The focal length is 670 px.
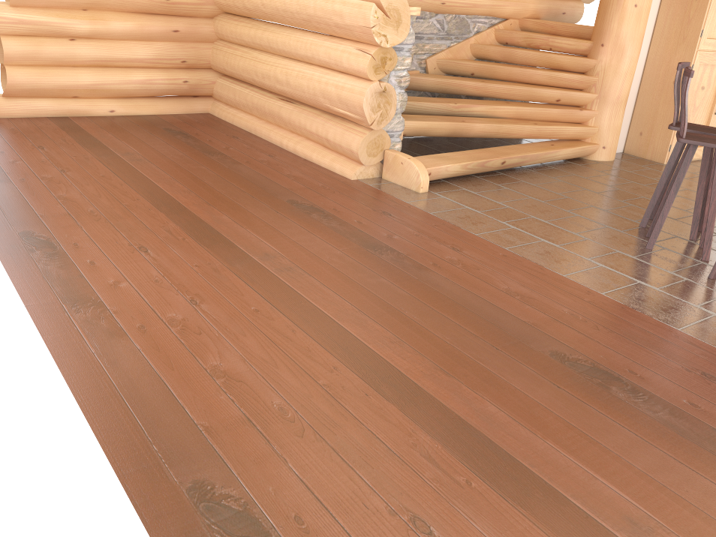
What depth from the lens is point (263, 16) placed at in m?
6.94

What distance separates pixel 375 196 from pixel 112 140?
109 inches

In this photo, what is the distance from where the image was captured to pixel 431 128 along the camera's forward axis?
6551 millimetres

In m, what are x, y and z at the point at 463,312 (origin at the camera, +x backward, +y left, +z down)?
(-3.75, -0.59, 0.25)

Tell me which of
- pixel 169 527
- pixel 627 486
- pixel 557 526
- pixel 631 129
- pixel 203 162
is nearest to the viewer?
pixel 169 527

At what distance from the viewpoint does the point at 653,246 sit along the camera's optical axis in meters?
5.02

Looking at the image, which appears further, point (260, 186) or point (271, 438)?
point (260, 186)

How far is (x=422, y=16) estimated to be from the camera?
7.41 meters

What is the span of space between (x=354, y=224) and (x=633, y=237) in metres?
2.24

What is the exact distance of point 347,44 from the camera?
594 cm

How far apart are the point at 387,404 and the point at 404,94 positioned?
12.7 ft

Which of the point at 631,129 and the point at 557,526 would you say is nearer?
the point at 557,526

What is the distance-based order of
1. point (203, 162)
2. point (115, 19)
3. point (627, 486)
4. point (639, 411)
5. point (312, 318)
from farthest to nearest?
point (115, 19)
point (203, 162)
point (312, 318)
point (639, 411)
point (627, 486)

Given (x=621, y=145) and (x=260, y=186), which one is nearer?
(x=260, y=186)

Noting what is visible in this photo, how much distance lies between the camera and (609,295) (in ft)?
13.7

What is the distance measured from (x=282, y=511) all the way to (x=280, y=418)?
0.52 metres

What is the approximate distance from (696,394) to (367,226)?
8.25 feet

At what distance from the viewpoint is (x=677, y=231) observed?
5.53m

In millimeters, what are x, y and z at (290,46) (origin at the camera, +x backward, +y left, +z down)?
(-6595, 673, -2199)

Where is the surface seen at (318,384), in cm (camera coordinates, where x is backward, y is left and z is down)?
(-295, 17, 51)

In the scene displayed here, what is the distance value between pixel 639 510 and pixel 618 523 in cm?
12

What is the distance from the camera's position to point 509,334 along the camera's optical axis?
3.55 m

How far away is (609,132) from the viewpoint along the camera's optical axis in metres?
7.72
